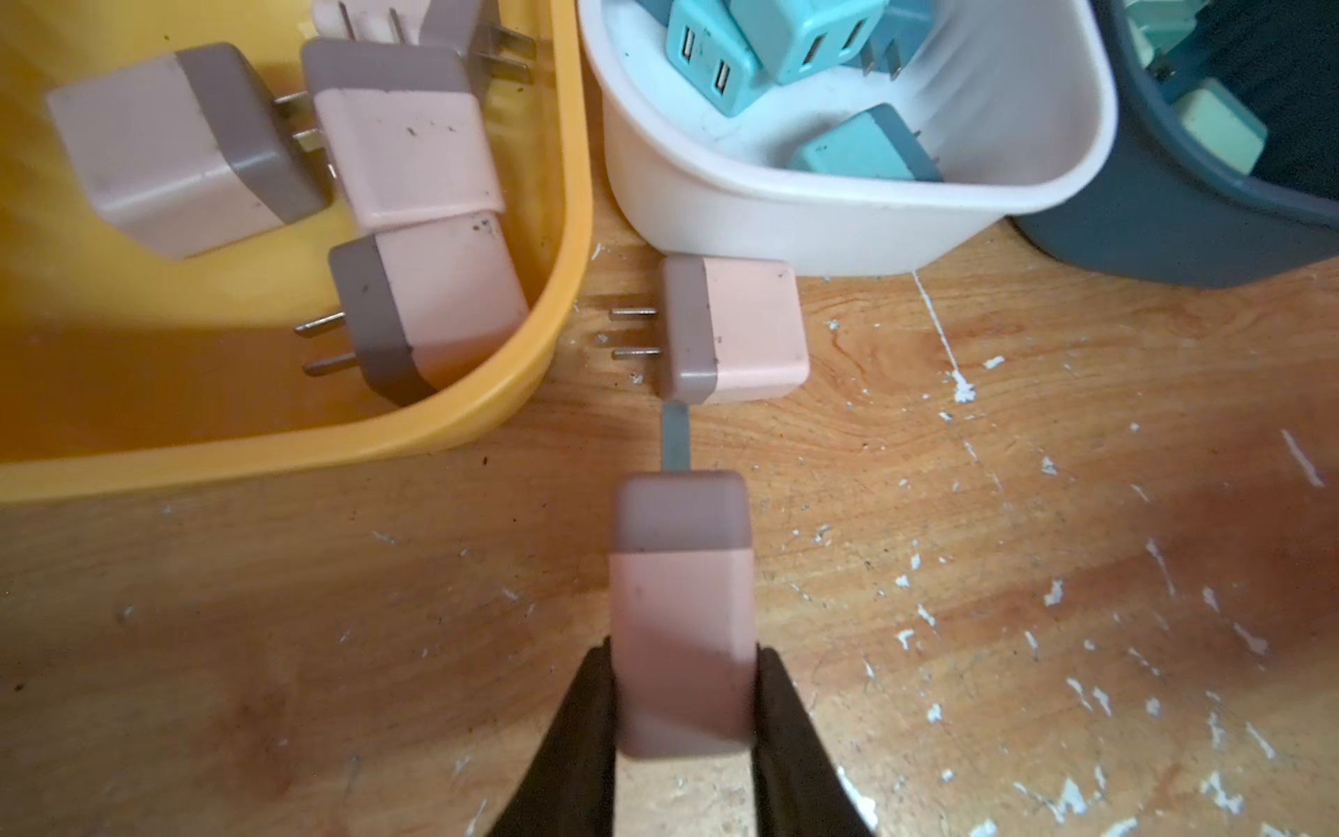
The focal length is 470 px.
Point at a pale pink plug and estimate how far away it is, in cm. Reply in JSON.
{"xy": [681, 559], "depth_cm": 8.1}
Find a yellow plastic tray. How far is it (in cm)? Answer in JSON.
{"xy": [155, 385], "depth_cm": 13.3}
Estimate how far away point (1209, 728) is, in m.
0.17
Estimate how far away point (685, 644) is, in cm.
8.0
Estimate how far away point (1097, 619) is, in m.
0.17
